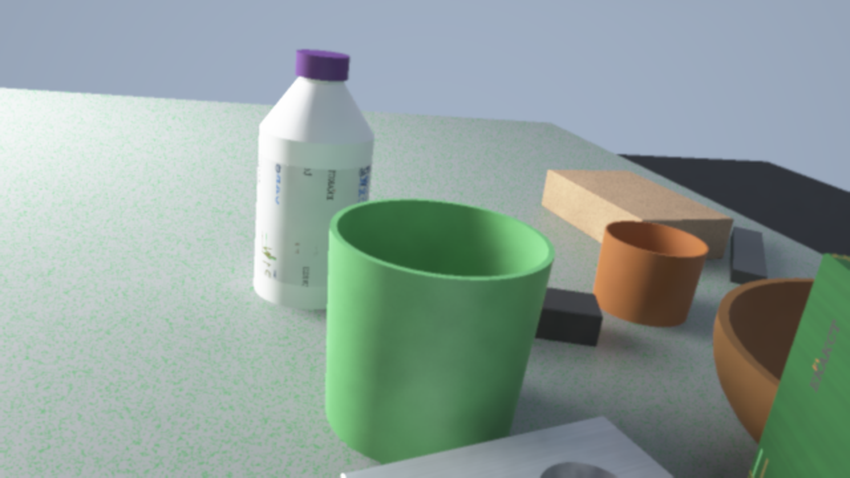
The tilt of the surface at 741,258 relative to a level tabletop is 0°.
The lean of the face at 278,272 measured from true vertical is 0°.
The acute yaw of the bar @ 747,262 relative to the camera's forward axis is 21°.
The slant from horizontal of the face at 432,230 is 87°.
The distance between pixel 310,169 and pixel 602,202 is 29 centimetres.
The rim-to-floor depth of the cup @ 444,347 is 9 centimetres.
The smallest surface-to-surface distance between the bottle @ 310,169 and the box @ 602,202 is 23 centimetres.
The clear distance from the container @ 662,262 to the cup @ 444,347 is 13 centimetres.
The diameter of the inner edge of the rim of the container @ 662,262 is 6 centimetres.
